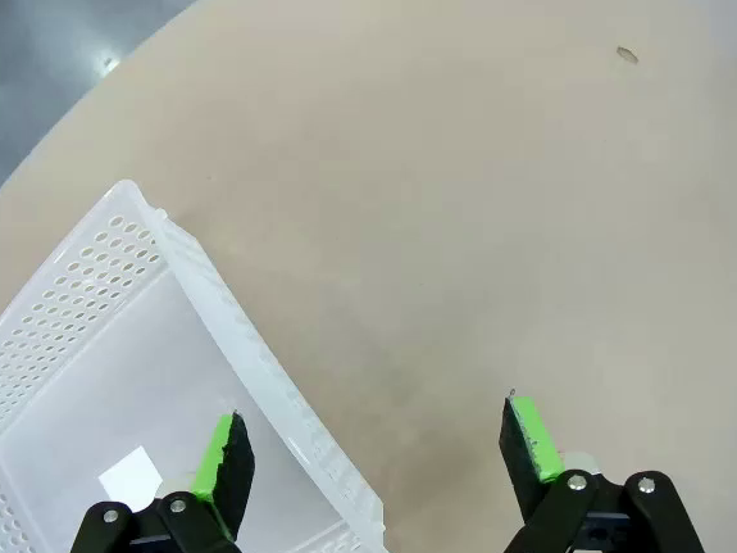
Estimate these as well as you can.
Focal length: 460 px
Let me know the depth of the spot at x=491, y=1. Reply in plain English. 10.3 in.
Estimate the camera's range to the spot at x=626, y=259. Reply in plain English. It's 9.2 in away.
In this photo, does the spot at x=3, y=408 lie less than 20 in from the point the shot was taken from? (yes/no) yes
what is distance of the spot at x=550, y=268 to the camera
Reply in plain English. The spot at x=550, y=268 sits about 9.3 in away.
